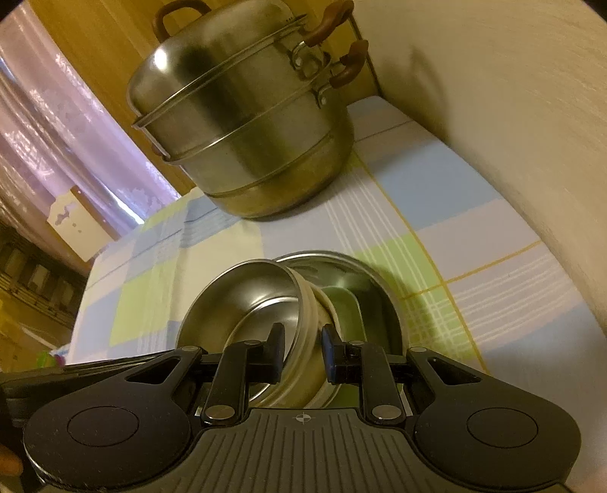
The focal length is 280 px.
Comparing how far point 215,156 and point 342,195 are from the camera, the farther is point 342,195.
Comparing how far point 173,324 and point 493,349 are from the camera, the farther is point 173,324.
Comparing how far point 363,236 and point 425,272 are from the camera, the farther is point 363,236.
